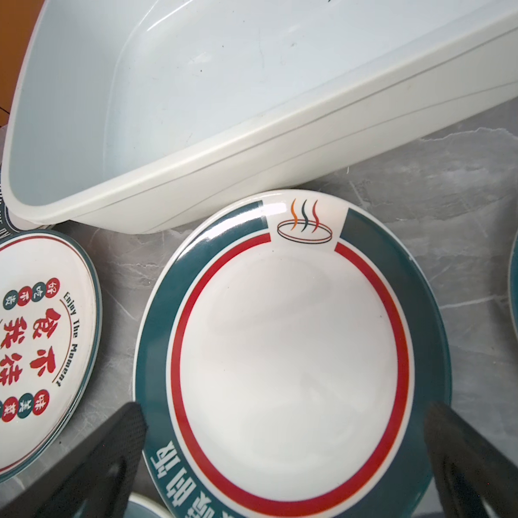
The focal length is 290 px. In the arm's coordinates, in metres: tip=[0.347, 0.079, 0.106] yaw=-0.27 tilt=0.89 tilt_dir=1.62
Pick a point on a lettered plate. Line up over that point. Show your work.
Lettered plate: pixel (17, 319)
Spot straight below the gripper: (333, 394)
Offset right in the picture ≈ -0.327 m
Offset up in the picture ≈ 0.060 m
Picture right, in the arm's axes = (cos(yaw), sin(yaw)) = (cos(-0.27), sin(-0.27)) = (0.964, -0.267)
Picture up, in the arm's axes = (-sin(yaw), cos(yaw)) = (0.267, 0.964)
Move = offset right × picture right + offset up × picture up = -0.327 × (0.964, -0.267) + 0.060 × (0.267, 0.964) = (-0.299, 0.145) m
Goal = tip + move = (0.347, 0.079) + (-0.299, 0.145) = (0.048, 0.224) m
Length of the move = √((-0.299)² + 0.145²) = 0.332 m
Lined up already (within 0.02 m)? 0.332 ≥ 0.02, so no
